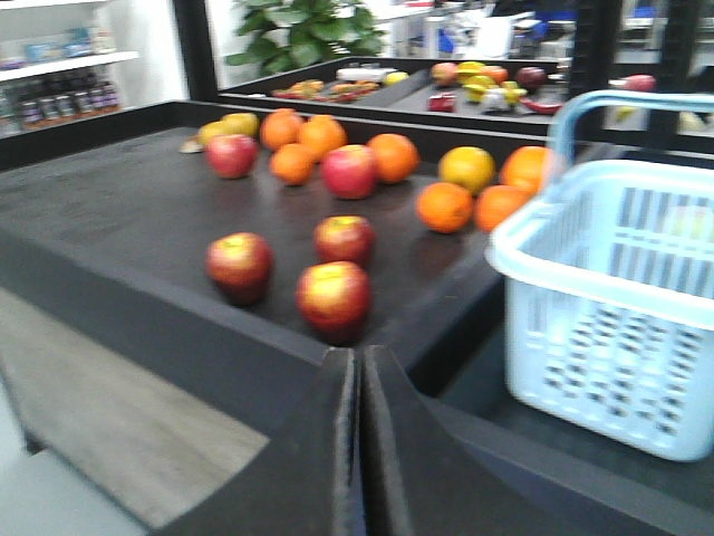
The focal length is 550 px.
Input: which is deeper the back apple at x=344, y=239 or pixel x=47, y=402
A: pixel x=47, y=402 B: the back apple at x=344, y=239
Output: A
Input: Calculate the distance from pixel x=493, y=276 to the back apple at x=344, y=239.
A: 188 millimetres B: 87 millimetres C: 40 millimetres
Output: A
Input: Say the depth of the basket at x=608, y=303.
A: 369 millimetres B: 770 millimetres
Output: A
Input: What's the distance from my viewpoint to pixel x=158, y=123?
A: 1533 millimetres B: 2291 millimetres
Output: A
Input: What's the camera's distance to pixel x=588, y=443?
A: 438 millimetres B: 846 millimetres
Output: A
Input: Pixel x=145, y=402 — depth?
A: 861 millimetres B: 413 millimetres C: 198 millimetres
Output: A
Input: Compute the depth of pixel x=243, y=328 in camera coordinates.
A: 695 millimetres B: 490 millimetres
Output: B
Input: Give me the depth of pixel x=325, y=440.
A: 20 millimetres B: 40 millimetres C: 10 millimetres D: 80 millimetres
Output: D
